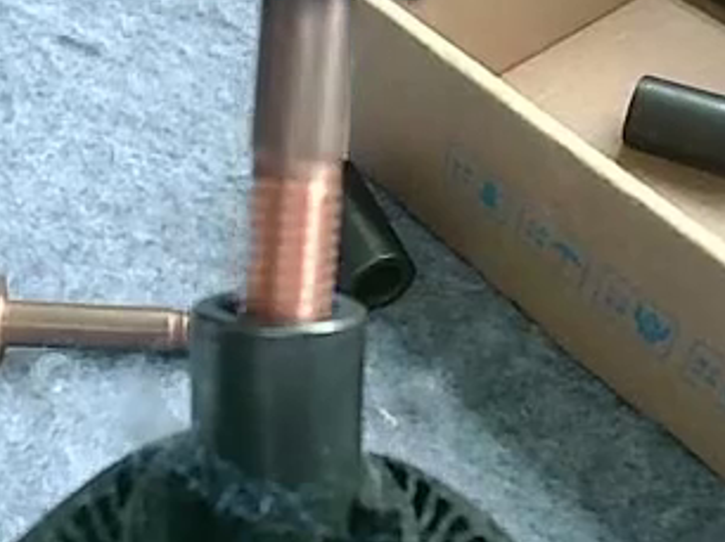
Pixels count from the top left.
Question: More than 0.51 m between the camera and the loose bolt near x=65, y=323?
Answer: no

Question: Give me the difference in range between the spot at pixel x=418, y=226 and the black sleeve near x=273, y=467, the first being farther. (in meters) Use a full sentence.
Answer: Relative to the camera, the spot at pixel x=418, y=226 is deeper than the black sleeve near x=273, y=467 by 0.16 m.

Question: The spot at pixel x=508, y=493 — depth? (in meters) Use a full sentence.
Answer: The distance between the lens and the spot at pixel x=508, y=493 is 0.22 m.

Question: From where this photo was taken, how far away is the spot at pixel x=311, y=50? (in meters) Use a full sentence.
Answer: Measured from the camera, the spot at pixel x=311, y=50 is 0.10 m away.

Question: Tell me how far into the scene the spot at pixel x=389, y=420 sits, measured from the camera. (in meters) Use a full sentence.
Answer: The estimated depth of the spot at pixel x=389, y=420 from the camera is 0.22 m.

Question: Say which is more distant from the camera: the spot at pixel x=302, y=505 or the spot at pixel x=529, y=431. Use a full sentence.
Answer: Between the spot at pixel x=302, y=505 and the spot at pixel x=529, y=431, the more distant from the lens is the spot at pixel x=529, y=431.

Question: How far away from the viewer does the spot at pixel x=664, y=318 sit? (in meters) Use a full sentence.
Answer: The depth of the spot at pixel x=664, y=318 is 0.21 m.

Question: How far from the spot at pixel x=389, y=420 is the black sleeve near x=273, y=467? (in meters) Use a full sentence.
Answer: A straight line from the black sleeve near x=273, y=467 to the spot at pixel x=389, y=420 would be 0.13 m long.

